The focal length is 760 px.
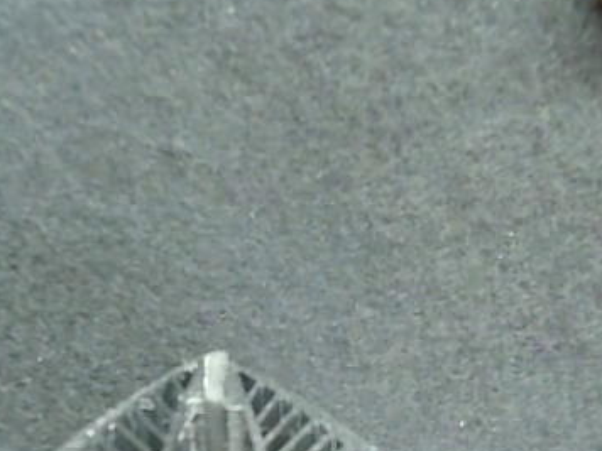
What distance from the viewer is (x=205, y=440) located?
111 mm

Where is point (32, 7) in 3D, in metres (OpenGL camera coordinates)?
(-0.042, 0.034, -0.123)

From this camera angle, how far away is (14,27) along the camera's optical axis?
0.123 m

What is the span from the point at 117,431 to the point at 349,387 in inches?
1.52

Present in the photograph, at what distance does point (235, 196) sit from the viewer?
12.3cm

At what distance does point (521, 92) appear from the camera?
0.125 meters

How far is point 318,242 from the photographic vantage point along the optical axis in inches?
4.84

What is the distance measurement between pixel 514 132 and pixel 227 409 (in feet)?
0.208

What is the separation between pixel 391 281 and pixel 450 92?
32mm

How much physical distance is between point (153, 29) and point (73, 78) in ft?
0.048

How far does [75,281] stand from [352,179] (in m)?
0.047

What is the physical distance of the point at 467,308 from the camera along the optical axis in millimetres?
123

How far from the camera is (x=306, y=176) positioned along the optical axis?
123 mm

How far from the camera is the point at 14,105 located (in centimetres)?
12.2

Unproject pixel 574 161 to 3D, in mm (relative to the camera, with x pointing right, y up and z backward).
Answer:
(44, 10, -125)

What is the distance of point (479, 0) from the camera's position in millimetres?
126

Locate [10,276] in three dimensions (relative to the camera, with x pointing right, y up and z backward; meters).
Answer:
(-0.046, -0.008, -0.121)

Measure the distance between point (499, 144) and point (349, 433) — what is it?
54 millimetres
